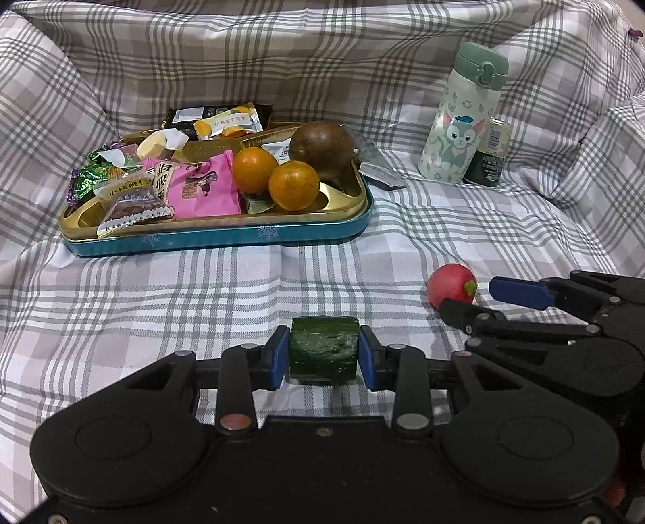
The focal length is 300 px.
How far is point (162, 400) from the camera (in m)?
0.061
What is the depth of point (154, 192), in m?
0.220
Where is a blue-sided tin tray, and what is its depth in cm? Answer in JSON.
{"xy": [222, 242], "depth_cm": 22.9}
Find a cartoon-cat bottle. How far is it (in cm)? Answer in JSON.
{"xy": [464, 117], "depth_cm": 28.1}
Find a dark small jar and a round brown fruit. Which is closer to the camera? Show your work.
Dark small jar: pixel (490, 155), depth ≈ 33.1 cm
Round brown fruit: pixel (323, 149), depth ≈ 25.1 cm
Depths: 25.1 < 33.1
Closer: round brown fruit
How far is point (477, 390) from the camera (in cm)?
6.8
